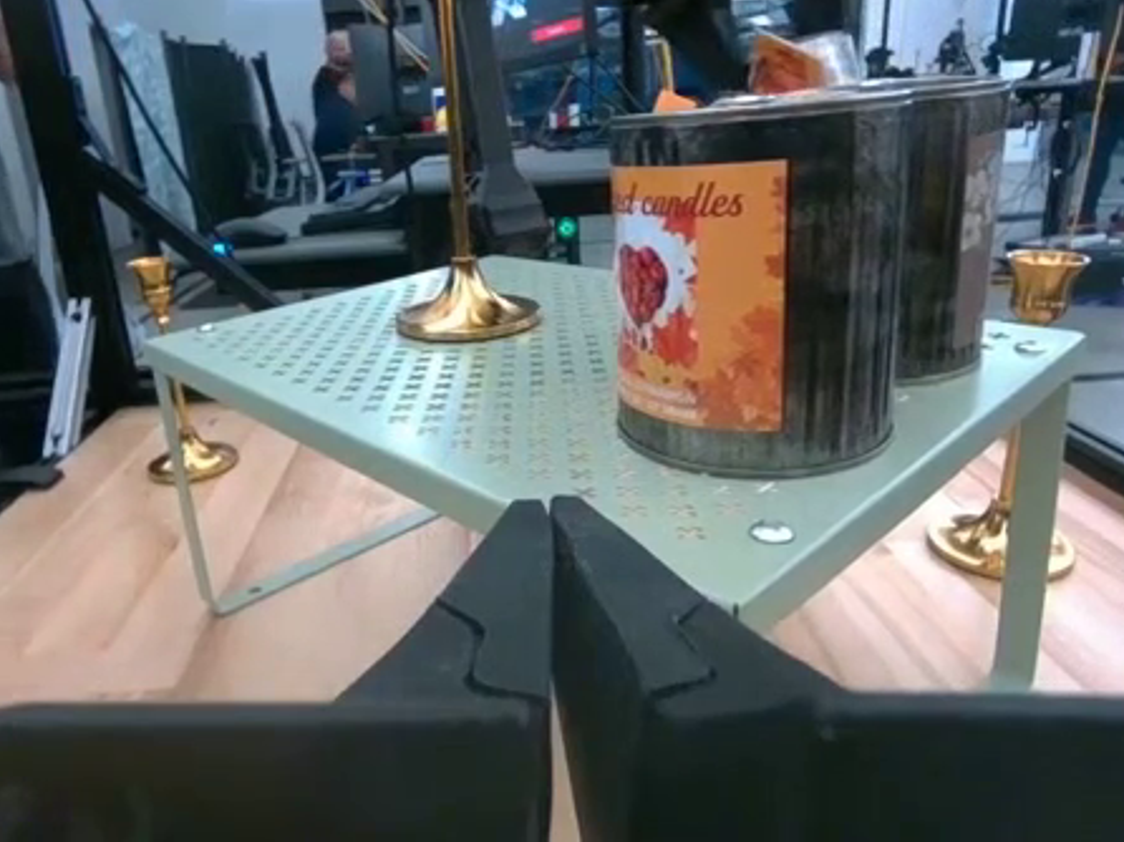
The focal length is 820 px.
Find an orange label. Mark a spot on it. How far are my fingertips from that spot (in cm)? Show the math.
Where the fingertips would meet: at (555, 536), depth ≈ 10.9 cm
Orange label: at (696, 213), depth ≈ 19.1 cm
Forward = object depth - fingertip depth = 19.1 - 10.9 = 8.2 cm
Right of the fingertips ≈ 4.1 cm
Down from the fingertips ≈ -6.1 cm
Distance = sqrt(forward^2 + right^2 + down^2) = sqrt(8.2^2 + 4.1^2 + (-6.1)^2) = 11.0 cm
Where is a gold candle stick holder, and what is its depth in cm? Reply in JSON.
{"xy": [971, 538], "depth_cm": 43.7}
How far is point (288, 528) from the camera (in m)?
0.521
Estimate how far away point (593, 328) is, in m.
0.353
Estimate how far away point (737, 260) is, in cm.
19.0
